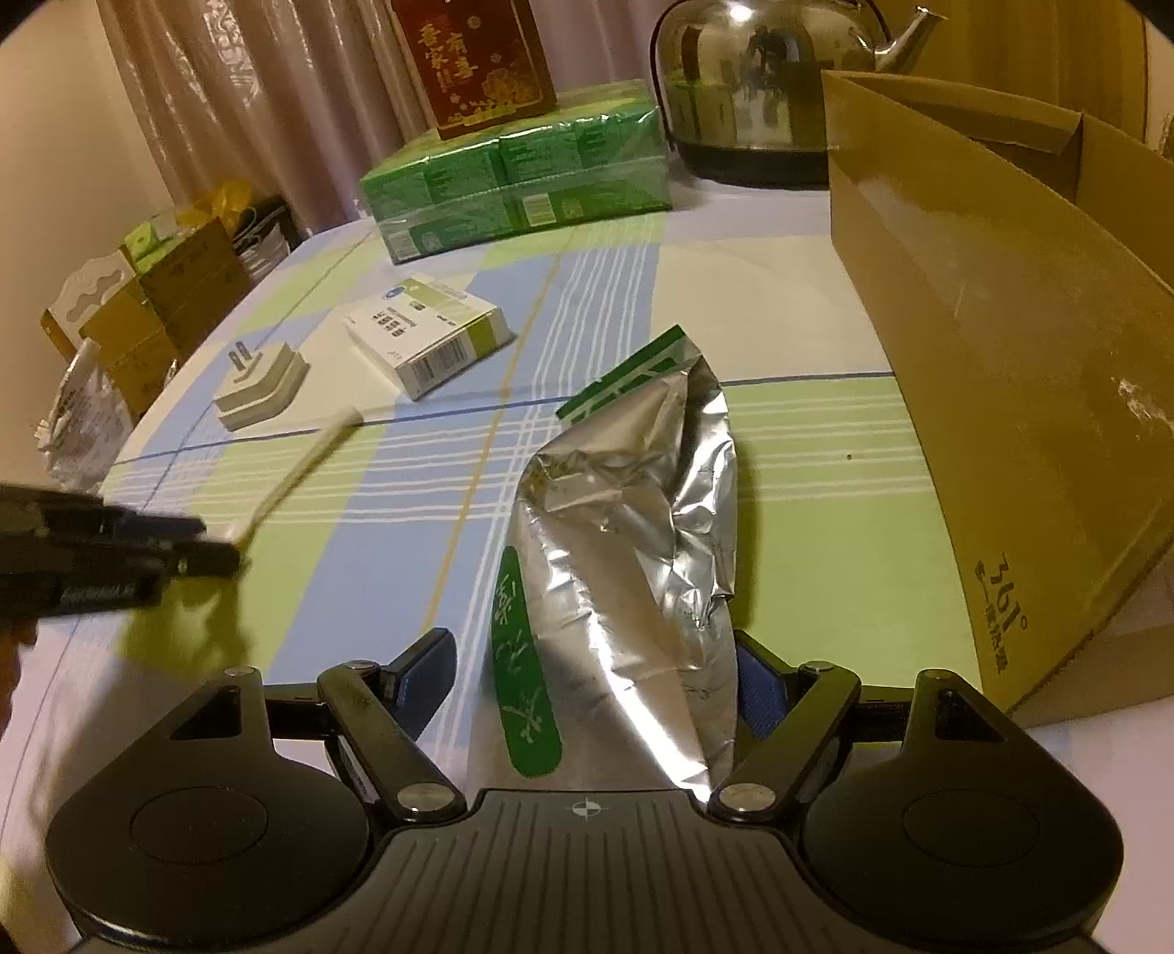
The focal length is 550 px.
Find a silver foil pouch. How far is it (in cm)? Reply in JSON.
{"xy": [609, 680], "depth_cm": 10.6}
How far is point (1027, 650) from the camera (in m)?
0.104
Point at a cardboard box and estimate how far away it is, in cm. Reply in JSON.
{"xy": [1004, 246], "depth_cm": 9.8}
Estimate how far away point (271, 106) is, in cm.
106.2
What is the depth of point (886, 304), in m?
0.225
